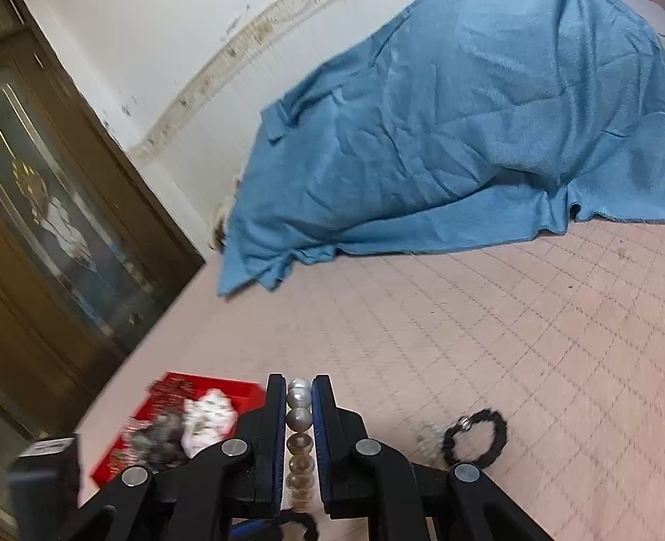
Using depth, how far is the spot at (306, 194) from the spot at (567, 302) in millimetres? -> Around 469 millimeters, point to point.
How far into the scene is the spot at (298, 84), counting from the camera in millimetres? -> 765 millimeters or so.
Work out how far the spot at (567, 302) is from the camera's viewpoint. (in millimetres) -> Maybe 269 millimeters.
From this vantage point, how far off is the spot at (159, 106) in millimetres? -> Roughly 1008 millimeters from the viewpoint.
At what distance from the camera does the spot at (472, 451) appear in millimetres? -> I'd estimate 211 millimeters.
How far are the spot at (298, 84) and the spot at (557, 328) from each other in millimetres? -> It's about 810 millimeters.
